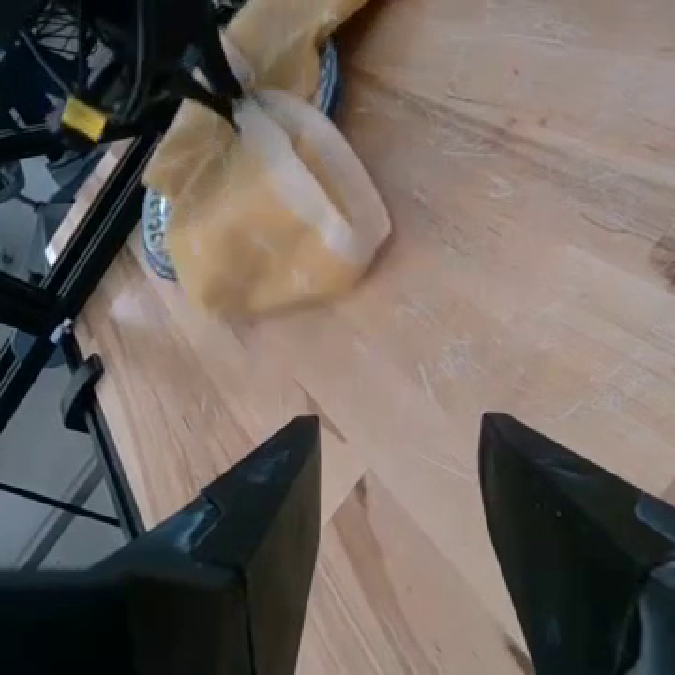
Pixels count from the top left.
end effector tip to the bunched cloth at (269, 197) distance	25 cm
